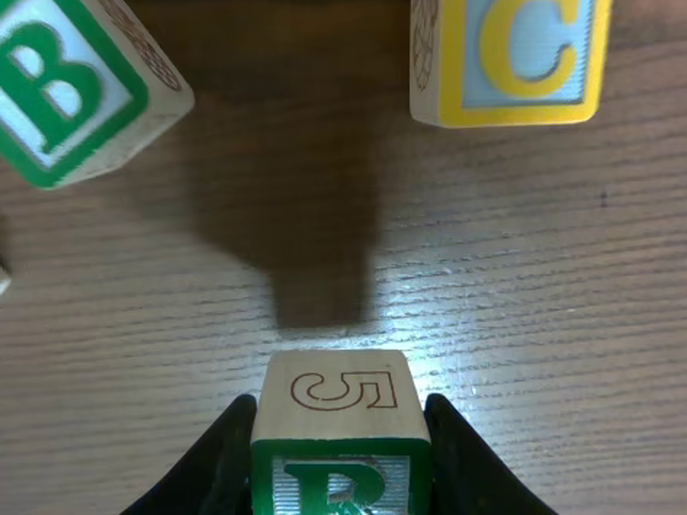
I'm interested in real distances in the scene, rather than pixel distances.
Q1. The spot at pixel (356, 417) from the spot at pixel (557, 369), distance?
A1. 8.3 cm

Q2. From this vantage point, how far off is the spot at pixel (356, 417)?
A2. 8.2 cm

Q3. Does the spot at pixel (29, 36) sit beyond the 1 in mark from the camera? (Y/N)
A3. Y

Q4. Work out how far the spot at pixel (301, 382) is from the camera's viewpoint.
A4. 9.4 cm

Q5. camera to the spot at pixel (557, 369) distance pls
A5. 13.9 cm

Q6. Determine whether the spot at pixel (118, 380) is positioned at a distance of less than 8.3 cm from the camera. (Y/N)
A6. N

